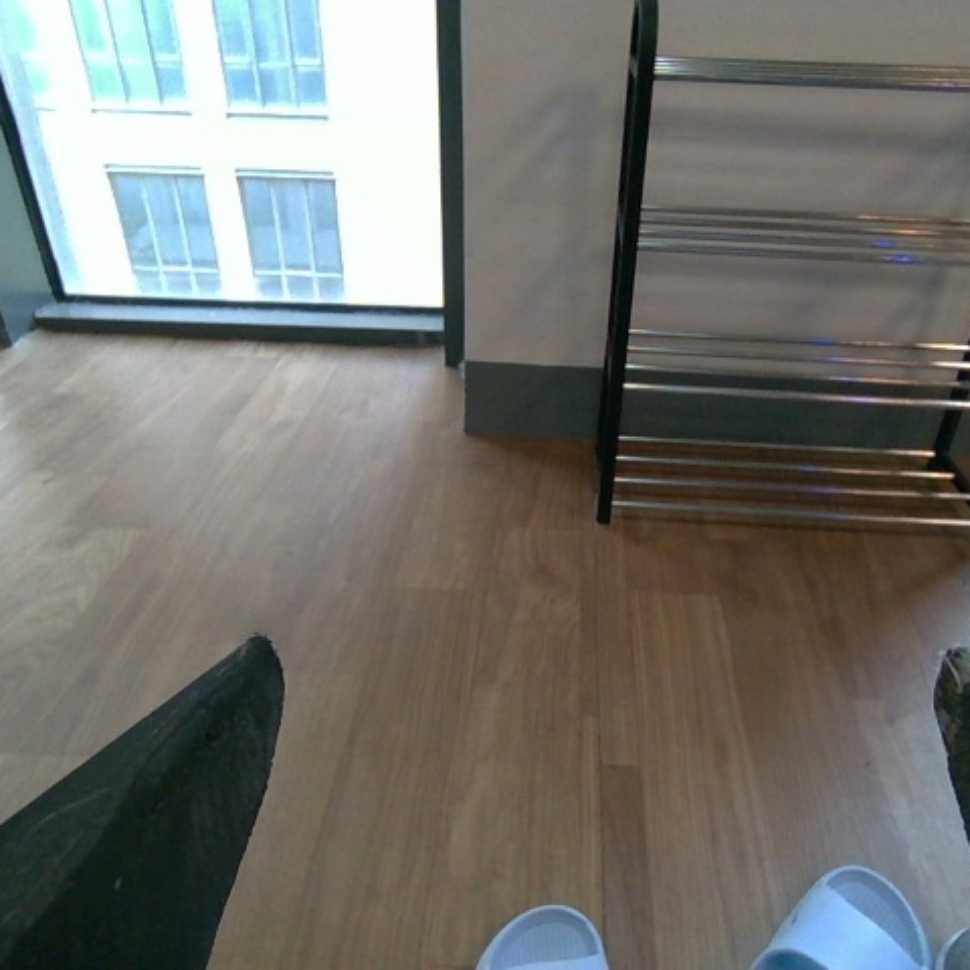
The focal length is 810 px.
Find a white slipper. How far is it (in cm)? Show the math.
Location: (550, 938)
Endpoints: (494, 937), (599, 937)
Size in pixels = 599 − 494 = 105 px
Real size ≈ 7.3 cm
Distance from the camera = focal length × real size ÷ size in pixels = 810 × 7.3 ÷ 105 = 56.3 cm
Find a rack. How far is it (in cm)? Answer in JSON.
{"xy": [639, 483], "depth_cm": 107.8}
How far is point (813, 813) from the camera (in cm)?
67.2
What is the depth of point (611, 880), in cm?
62.2
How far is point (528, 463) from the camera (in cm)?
114.6
